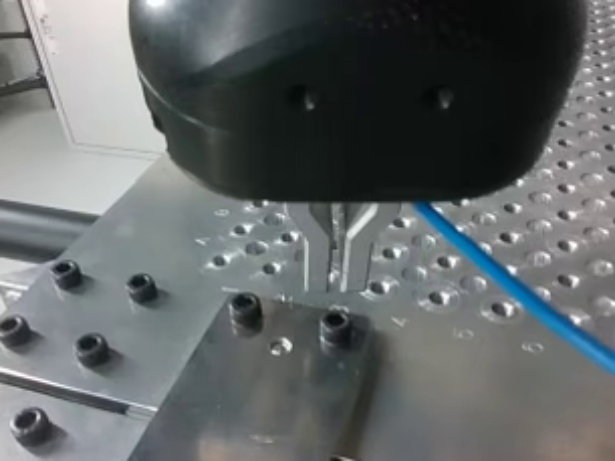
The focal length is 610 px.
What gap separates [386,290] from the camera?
0.210 metres

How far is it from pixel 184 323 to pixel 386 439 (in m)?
0.077

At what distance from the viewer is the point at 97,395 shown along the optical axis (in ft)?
0.580

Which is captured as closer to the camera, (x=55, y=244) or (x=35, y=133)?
(x=55, y=244)

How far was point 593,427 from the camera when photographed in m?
0.163

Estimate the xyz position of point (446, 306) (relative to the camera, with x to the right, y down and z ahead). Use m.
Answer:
(0.046, 0.025, 0.203)

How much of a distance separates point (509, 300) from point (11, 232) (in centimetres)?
23.8

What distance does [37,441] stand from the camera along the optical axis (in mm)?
164

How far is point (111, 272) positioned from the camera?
224 millimetres

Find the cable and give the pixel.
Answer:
[561,325]

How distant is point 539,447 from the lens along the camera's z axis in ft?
0.520

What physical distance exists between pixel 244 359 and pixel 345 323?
0.105ft

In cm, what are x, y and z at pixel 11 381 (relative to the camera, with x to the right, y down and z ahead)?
(-9.2, 4.7, 18.6)

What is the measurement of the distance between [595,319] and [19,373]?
0.591 feet

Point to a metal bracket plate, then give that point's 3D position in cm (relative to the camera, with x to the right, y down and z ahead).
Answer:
(281, 401), at (-0.7, 4.7, 16.8)

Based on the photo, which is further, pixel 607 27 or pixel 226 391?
pixel 607 27

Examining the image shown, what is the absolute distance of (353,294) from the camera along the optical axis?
0.209m

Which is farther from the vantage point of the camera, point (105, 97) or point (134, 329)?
point (105, 97)

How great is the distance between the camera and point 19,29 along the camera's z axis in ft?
5.965
